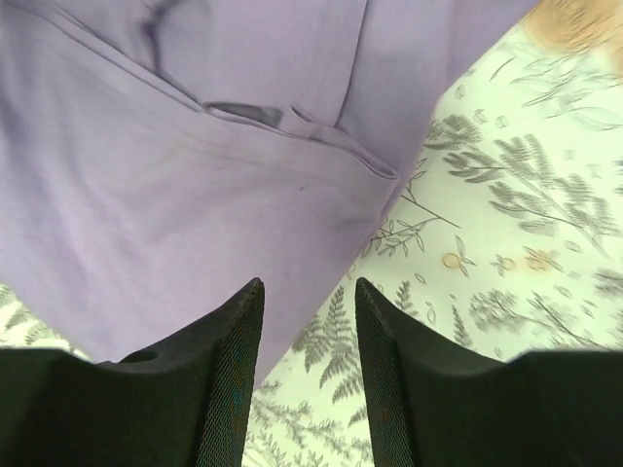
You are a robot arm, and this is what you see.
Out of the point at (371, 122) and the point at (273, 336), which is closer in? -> The point at (371, 122).
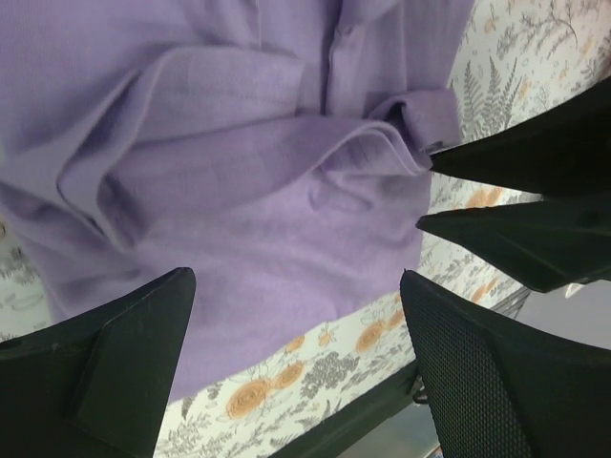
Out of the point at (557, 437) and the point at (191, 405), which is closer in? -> The point at (557, 437).
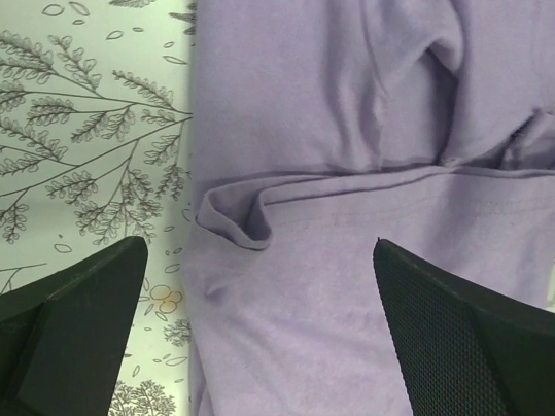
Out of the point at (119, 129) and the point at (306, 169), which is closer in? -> The point at (119, 129).
